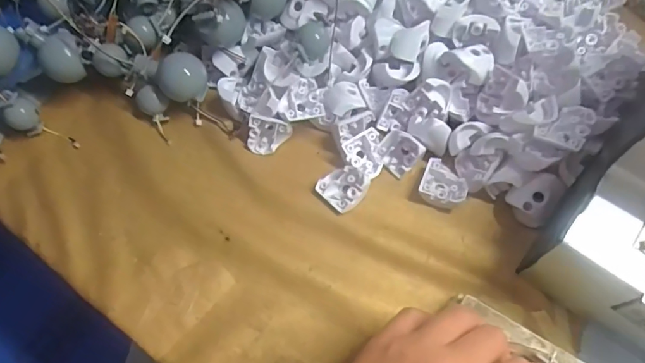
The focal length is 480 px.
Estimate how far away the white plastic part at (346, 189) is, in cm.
34.8
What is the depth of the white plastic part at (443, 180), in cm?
35.0
